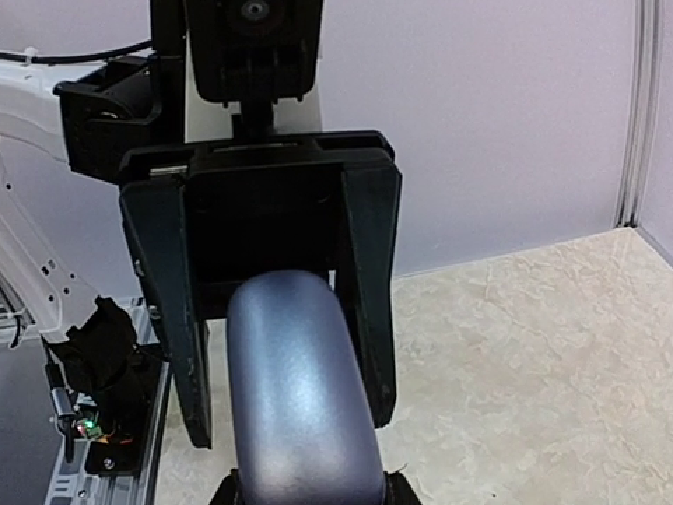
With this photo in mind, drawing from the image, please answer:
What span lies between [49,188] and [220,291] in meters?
0.564

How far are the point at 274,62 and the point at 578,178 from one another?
671 mm

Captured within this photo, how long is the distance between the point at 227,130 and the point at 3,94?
208mm

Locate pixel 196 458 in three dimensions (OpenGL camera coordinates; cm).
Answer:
(-14.5, -21.7, -45.6)

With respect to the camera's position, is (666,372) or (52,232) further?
(52,232)

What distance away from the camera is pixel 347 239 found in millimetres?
142

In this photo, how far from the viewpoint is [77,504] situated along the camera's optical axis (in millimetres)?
408

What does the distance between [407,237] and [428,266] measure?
0.066 metres

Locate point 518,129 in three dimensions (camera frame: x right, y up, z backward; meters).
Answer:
(0.251, 0.168, -0.612)

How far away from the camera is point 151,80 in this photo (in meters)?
0.222

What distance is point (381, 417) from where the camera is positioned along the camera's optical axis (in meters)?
0.120

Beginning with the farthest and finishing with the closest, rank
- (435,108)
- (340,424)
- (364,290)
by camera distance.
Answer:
(435,108) > (364,290) > (340,424)

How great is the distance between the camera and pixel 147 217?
135 mm

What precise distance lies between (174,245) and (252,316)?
46 millimetres

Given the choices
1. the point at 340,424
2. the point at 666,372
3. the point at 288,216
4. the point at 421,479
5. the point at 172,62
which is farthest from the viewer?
the point at 666,372

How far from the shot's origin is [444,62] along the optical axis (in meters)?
0.549

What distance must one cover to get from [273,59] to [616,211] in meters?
0.765

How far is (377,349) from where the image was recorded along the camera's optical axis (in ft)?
0.405

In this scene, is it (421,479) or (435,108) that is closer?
(421,479)

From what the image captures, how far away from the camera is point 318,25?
11.8 cm

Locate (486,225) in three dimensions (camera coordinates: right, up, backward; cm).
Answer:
(22.3, 3.9, -68.9)

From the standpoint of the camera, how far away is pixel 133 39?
48.7 centimetres

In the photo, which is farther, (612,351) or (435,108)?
(435,108)
